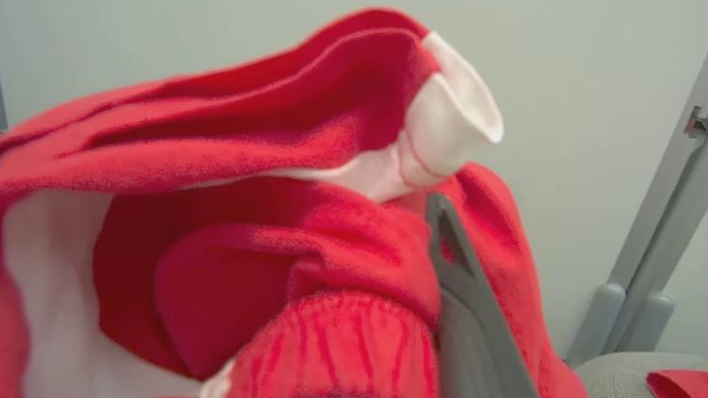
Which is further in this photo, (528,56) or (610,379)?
(528,56)

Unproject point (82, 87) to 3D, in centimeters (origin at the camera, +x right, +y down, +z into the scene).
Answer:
(-40.2, -16.7, 71.2)

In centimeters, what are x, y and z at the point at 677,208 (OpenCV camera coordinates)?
(42.1, 1.4, 56.5)

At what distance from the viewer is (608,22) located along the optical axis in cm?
49.1

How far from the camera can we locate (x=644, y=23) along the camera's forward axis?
0.481 meters

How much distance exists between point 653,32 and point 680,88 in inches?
2.99

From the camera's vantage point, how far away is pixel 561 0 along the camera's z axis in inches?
19.43

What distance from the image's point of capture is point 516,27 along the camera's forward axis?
0.519 m

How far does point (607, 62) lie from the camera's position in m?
0.510

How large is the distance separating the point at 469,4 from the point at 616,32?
0.174 metres

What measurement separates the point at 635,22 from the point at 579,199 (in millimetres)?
230

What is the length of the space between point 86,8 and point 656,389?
0.794m

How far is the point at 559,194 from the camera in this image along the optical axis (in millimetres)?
596

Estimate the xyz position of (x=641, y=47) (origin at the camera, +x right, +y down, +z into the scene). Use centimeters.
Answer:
(33.2, -17.5, 49.3)

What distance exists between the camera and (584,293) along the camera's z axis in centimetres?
64.9

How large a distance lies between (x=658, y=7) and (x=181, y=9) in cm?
58.8

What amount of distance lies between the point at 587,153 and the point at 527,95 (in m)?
0.109

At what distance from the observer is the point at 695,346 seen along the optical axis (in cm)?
64.1

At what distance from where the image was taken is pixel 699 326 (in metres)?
0.625
